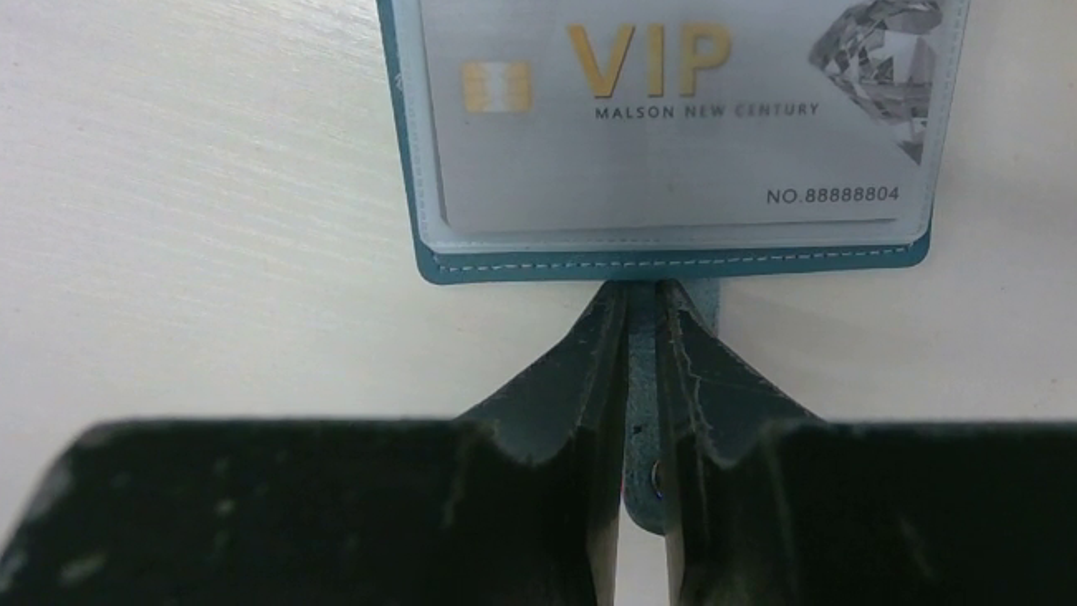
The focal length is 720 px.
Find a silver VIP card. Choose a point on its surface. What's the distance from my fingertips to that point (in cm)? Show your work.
Where the fingertips would meet: pixel (638, 292), depth ≈ 15.0 cm
Silver VIP card: pixel (682, 52), depth ≈ 11.8 cm
Ahead = object depth - fingertip depth = 11.8 - 15.0 = -3.2 cm
Right of the fingertips ≈ 0.7 cm
Down from the fingertips ≈ -4.3 cm
Straight-line distance = √(ahead² + right² + down²) = √((-3.2)² + 0.7² + (-4.3)²) = 5.4 cm
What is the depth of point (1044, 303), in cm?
16.3
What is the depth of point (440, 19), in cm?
11.3
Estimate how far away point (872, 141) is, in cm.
12.6
